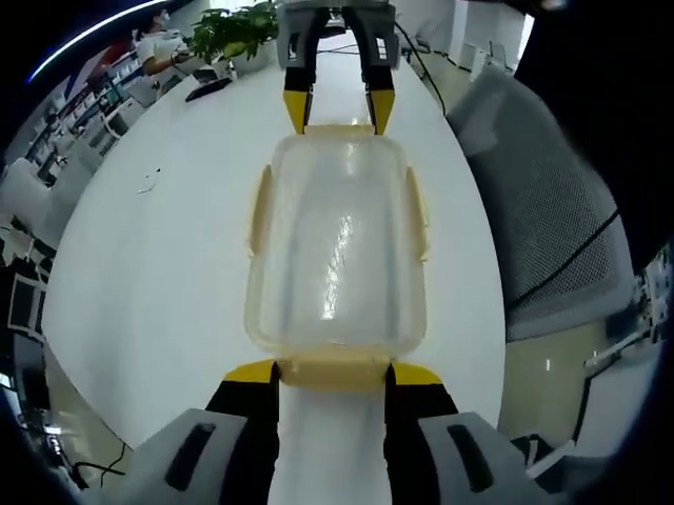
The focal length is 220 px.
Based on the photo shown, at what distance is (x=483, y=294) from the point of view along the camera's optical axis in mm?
210

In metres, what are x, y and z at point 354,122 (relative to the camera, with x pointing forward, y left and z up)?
(0.338, -0.036, 0.244)

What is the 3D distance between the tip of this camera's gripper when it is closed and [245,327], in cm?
11.7

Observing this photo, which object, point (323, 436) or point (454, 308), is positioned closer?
point (323, 436)

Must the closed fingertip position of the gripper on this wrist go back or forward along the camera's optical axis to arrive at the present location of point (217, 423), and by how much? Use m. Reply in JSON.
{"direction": "back", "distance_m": 0.074}

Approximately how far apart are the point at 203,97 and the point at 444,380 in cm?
90.3

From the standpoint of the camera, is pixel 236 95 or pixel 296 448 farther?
pixel 236 95

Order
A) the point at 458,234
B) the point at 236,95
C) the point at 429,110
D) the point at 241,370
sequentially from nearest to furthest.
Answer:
1. the point at 241,370
2. the point at 458,234
3. the point at 429,110
4. the point at 236,95

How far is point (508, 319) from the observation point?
0.648 ft

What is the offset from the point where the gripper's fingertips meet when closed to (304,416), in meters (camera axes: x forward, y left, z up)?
(0.047, 0.025, -0.096)

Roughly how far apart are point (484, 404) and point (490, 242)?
0.648 ft

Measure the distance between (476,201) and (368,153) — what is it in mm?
188

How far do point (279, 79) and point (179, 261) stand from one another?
569 millimetres

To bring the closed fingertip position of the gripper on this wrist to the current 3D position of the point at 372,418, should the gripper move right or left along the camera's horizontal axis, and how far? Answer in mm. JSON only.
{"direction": "right", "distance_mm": 39}

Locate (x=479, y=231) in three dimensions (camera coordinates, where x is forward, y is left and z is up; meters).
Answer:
(0.241, -0.188, 0.037)

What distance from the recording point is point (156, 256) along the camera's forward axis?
248 mm

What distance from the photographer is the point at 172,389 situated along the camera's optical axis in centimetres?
17.7

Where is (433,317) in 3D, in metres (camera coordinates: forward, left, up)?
(0.205, -0.101, -0.057)

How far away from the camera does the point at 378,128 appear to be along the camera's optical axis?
6.56 inches

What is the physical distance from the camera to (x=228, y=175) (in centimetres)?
29.7

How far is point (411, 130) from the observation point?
0.326 metres

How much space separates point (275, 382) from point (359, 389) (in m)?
0.051

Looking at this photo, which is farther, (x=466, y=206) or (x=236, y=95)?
(x=236, y=95)

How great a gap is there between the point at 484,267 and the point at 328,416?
0.236m

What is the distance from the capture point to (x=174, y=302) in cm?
22.0

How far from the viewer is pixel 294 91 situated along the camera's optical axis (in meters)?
0.142

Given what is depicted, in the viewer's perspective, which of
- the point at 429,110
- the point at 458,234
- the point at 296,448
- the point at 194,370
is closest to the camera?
the point at 296,448
